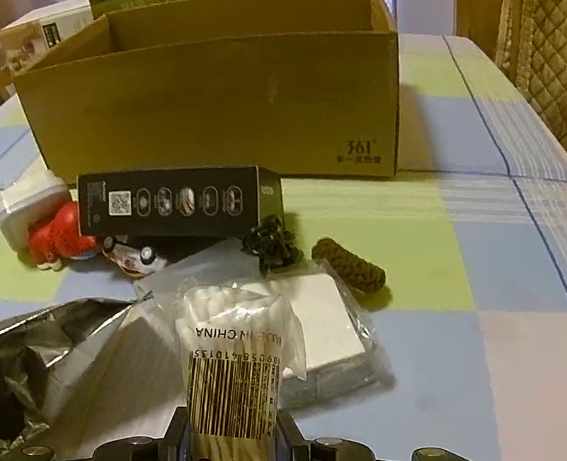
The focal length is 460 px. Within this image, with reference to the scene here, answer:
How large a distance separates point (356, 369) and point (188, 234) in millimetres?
131

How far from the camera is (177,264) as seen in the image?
0.920 ft

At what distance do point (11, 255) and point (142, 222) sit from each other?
16.4 centimetres

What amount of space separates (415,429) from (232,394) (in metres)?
0.138

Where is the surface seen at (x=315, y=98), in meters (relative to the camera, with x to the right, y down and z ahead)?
(0.026, -0.104, 0.362)

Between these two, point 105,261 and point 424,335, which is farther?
point 105,261

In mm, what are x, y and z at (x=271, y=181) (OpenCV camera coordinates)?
(-7, -33, 316)

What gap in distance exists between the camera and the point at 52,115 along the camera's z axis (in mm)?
388

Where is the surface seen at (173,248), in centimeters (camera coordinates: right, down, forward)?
(-7.1, 1.1, 30.2)

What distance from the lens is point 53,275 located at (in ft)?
1.100

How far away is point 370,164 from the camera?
0.395 meters

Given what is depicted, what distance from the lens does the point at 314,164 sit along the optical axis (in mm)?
402

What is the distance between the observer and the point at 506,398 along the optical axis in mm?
226

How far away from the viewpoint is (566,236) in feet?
1.089

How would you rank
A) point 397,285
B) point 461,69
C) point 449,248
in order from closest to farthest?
point 397,285 → point 449,248 → point 461,69

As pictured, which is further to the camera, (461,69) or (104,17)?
(461,69)

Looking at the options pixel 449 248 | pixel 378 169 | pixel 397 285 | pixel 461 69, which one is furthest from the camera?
pixel 461 69

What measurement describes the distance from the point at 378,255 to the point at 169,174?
0.496 ft

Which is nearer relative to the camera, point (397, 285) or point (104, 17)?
point (397, 285)

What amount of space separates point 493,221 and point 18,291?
37.7 cm

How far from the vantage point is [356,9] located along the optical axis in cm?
49.6

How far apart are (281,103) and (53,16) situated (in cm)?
48.2

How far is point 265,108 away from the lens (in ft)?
1.218
